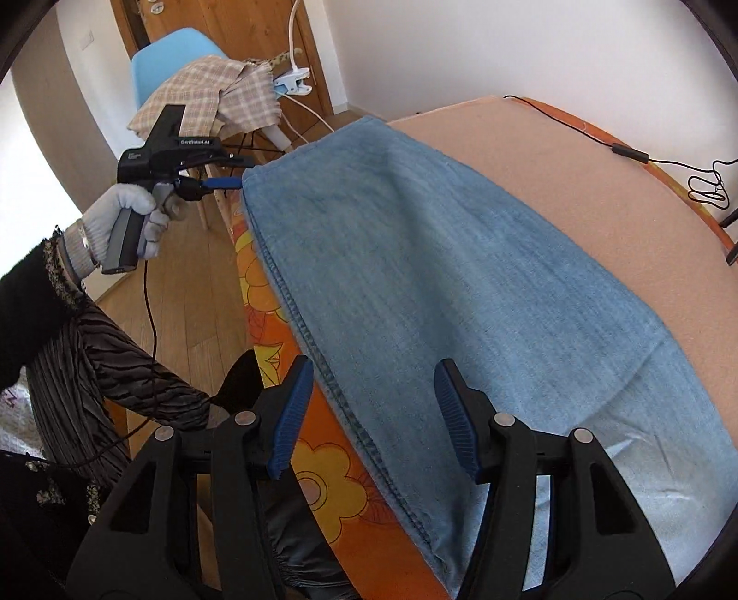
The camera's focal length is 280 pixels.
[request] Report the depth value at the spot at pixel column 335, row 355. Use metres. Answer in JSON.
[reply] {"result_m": 0.157}
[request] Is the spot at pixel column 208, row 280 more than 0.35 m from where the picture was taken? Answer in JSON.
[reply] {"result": true}
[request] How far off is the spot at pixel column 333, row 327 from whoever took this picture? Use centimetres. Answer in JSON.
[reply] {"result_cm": 16.7}
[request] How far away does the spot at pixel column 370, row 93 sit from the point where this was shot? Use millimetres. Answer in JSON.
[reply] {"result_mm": 1012}
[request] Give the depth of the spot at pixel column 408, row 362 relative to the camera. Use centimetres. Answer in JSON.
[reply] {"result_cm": 14.5}
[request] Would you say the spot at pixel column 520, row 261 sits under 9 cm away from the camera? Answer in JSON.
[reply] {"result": false}
